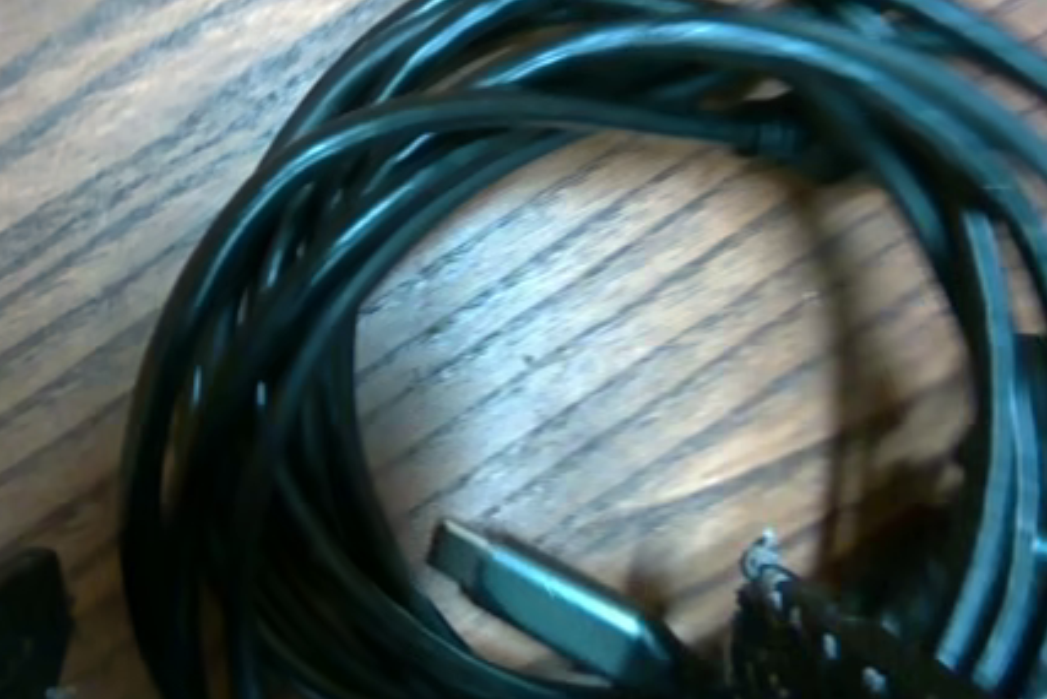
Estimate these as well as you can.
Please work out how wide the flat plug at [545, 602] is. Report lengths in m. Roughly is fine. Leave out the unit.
0.01

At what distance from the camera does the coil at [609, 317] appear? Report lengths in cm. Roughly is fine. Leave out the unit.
12

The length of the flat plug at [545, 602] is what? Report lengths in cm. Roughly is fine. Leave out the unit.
4

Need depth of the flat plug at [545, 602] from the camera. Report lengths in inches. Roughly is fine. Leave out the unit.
4

